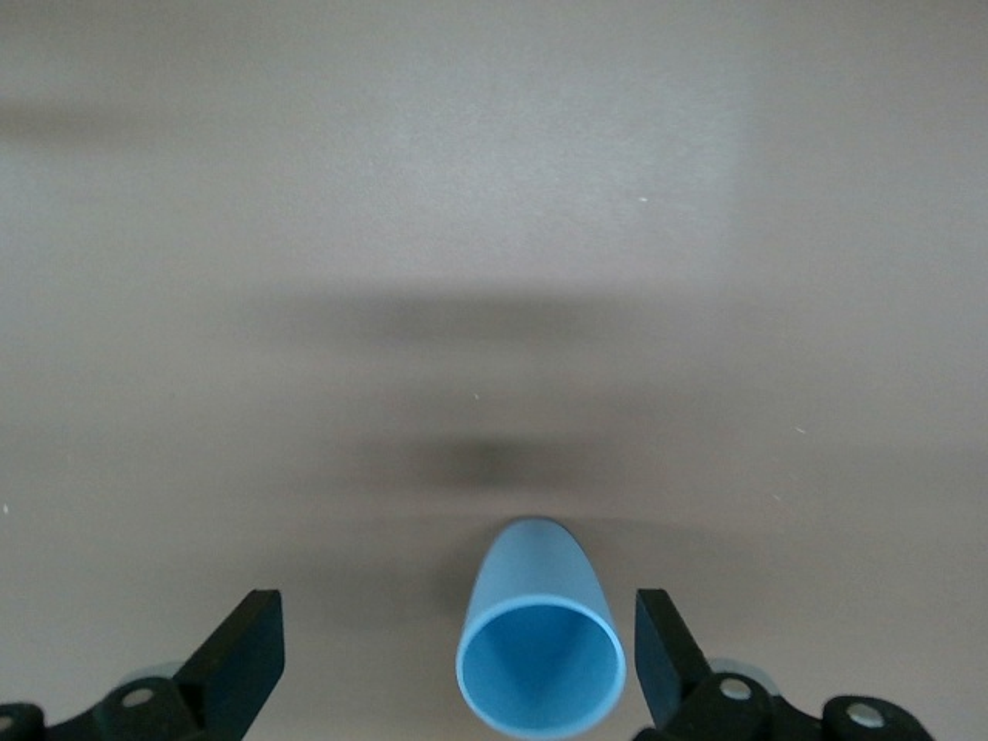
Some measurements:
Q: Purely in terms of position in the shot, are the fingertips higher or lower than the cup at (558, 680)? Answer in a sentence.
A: In the shot, the fingertips appear higher than the cup at (558, 680).
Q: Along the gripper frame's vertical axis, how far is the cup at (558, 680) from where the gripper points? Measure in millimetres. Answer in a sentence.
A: The up/down move of the end effector in its own frame that lines it up with the cup at (558, 680) is 112 mm down.
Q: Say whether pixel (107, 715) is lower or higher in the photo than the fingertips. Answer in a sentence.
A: Pixel (107, 715) is lower in the photo.
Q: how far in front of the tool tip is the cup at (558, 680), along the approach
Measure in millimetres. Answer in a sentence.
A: Only counting the approach direction, the cup at (558, 680) is forward of the fingertip plane by 143 mm.
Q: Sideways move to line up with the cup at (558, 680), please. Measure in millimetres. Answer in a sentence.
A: Laterally, the cup at (558, 680) lies away from the gripper tips by 42 mm to the right.
